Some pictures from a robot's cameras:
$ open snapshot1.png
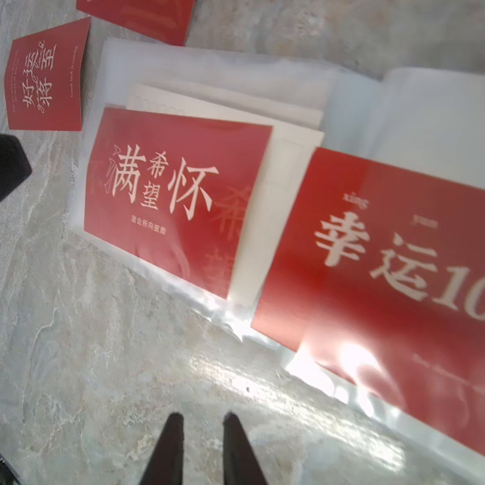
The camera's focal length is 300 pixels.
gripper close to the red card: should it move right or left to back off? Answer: left
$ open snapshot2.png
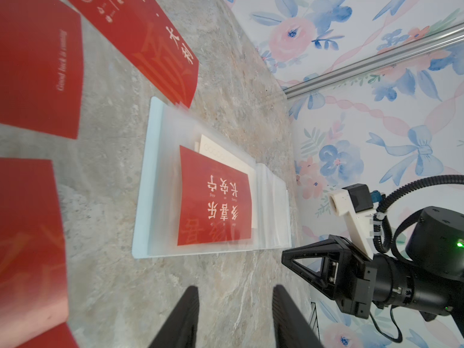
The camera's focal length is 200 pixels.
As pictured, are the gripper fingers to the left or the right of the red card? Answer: right
